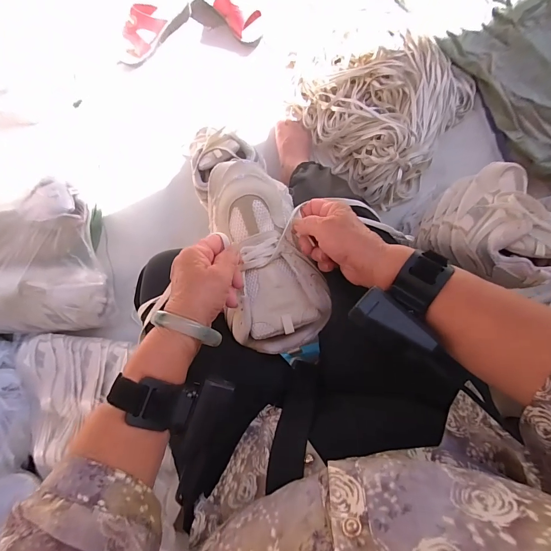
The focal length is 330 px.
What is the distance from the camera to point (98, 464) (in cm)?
22.9

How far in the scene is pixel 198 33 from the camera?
84.9cm

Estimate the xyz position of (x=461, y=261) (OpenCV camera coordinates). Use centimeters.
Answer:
(27.0, -2.0, 47.4)

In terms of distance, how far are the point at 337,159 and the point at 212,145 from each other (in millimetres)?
329

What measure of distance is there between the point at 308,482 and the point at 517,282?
406 mm

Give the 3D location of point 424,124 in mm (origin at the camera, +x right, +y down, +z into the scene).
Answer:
(323, -329, 707)

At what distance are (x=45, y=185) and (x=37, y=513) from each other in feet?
2.19

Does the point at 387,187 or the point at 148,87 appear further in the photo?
the point at 148,87

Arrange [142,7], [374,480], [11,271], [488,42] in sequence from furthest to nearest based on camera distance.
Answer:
[142,7], [488,42], [11,271], [374,480]

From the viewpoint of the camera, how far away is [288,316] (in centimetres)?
36.4

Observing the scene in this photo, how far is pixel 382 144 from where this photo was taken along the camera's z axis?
2.324 ft

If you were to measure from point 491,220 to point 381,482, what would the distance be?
1.329 feet

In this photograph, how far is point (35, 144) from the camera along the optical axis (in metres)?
0.84

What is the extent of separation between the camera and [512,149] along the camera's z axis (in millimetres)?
768

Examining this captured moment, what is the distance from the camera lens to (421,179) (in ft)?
2.52

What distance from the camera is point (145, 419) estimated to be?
0.25 meters

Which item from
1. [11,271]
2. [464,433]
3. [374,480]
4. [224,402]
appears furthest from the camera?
[11,271]

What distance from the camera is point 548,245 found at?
1.419ft

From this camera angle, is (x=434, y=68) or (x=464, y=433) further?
(x=434, y=68)

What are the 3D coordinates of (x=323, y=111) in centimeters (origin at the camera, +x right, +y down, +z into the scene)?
(11.4, -38.8, 77.0)

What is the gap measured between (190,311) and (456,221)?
16.72 inches

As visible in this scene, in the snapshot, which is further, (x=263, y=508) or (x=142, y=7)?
(x=142, y=7)

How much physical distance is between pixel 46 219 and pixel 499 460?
2.703 feet
